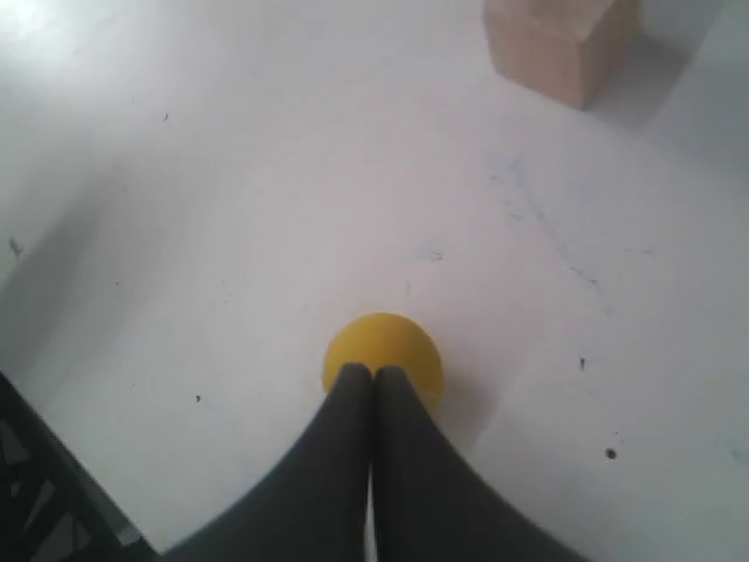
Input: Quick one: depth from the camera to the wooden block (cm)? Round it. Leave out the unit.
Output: 30
